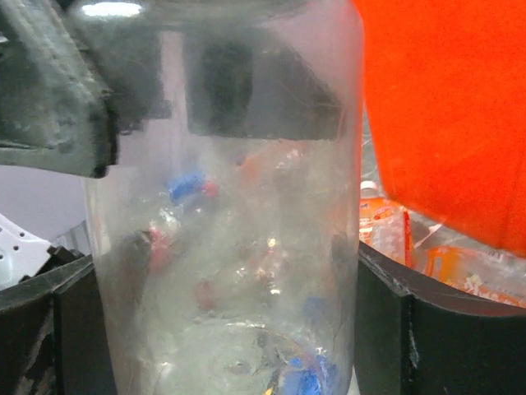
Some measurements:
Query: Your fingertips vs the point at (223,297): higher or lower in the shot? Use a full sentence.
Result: The fingertips are higher in the shot.
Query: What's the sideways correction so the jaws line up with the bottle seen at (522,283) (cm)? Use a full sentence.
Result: In the left-right direction, the bottle seen at (522,283) is displaced from the claw by 27.9 centimetres right.
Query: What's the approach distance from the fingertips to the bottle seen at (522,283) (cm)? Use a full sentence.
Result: The fingertips would come level with the bottle seen at (522,283) after a forward move of 8.3 centimetres.
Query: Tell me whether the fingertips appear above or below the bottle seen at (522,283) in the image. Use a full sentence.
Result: The fingertips appear above the bottle seen at (522,283) in the image.
